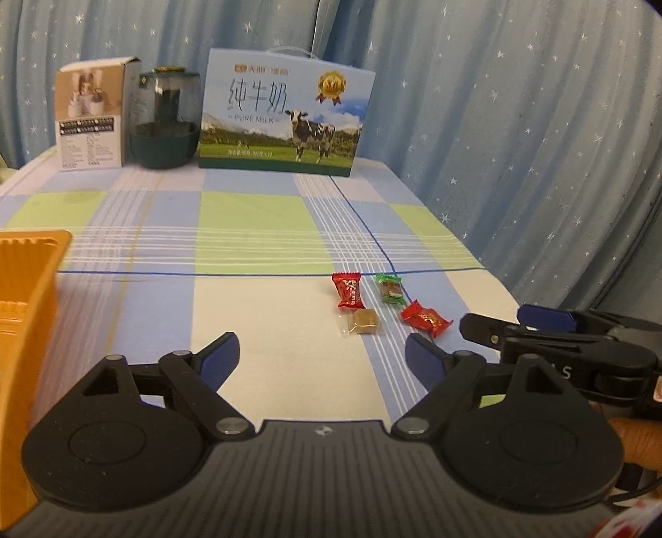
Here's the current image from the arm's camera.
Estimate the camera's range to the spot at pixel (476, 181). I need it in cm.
about 74.0 centimeters
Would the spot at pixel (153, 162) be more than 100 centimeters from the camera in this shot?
no
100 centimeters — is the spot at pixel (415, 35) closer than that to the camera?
yes
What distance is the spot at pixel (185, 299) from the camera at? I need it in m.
about 0.258 meters
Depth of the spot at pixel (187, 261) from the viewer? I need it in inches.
about 11.6 inches
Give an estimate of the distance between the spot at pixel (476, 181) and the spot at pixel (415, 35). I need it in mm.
about 413 millimeters
